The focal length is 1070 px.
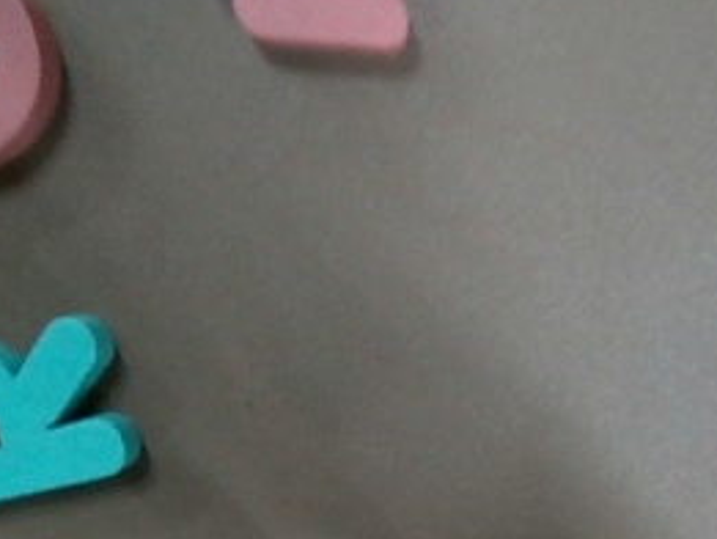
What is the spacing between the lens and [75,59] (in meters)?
0.176

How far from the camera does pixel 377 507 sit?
0.570ft

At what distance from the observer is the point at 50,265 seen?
17.7 centimetres

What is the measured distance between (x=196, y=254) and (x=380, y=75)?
0.132 feet

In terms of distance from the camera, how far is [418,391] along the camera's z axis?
173 mm

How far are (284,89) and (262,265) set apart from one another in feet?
0.090

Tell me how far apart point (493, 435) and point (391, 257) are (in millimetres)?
33

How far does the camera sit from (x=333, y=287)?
0.173 m

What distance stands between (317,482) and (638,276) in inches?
2.45

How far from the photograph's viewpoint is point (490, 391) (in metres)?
0.172

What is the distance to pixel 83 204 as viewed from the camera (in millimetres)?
177

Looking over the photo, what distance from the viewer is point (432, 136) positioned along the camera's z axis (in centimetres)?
17.1

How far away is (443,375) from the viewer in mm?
172

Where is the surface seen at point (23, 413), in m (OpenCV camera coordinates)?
(-0.051, 0.023, 0.170)

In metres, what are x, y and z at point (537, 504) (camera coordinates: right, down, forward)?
(0.029, 0.039, 0.172)

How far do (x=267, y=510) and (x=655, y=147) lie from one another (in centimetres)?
8.6

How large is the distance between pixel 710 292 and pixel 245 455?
0.263 ft

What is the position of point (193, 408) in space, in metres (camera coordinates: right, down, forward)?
(-0.026, 0.023, 0.176)
